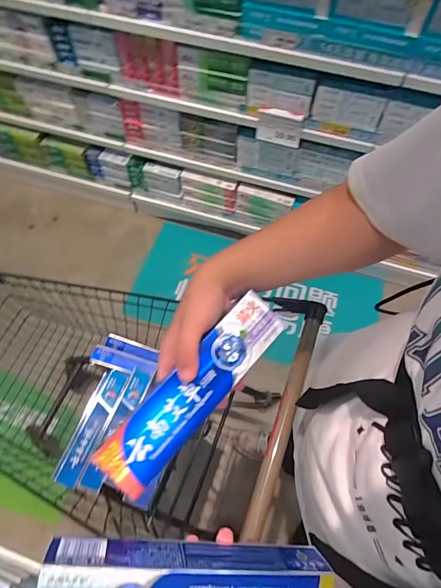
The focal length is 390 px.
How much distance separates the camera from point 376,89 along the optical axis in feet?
3.476

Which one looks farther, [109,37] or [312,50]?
[109,37]

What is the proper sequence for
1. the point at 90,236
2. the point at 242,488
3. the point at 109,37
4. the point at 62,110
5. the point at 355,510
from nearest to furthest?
the point at 355,510 < the point at 109,37 < the point at 242,488 < the point at 62,110 < the point at 90,236

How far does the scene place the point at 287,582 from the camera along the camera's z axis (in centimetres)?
30.1

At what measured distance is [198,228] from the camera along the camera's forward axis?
1746 millimetres

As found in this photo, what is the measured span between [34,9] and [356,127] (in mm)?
1029

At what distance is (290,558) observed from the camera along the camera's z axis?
1.060ft

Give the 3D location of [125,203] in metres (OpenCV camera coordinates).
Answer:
(-0.426, -0.408, 1.735)

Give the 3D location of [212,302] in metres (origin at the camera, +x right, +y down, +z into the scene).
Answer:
(-0.008, 0.009, 0.404)

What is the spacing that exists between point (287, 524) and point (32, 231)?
5.207ft

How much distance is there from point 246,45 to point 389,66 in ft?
1.245

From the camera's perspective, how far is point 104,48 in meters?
1.192

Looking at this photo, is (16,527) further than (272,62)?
Yes

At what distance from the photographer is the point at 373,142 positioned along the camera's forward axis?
117.5cm

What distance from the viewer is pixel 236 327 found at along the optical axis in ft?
1.430

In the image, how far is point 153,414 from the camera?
0.367 m

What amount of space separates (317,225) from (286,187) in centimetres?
109.9

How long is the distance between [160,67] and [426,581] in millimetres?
1321

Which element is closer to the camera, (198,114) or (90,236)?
(198,114)

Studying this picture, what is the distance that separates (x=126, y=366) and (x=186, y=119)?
2.892 ft

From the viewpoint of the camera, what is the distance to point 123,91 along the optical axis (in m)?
1.303

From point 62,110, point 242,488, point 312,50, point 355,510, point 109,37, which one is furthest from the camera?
point 62,110

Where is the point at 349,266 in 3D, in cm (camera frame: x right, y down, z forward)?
(14.8, -3.2, 44.4)
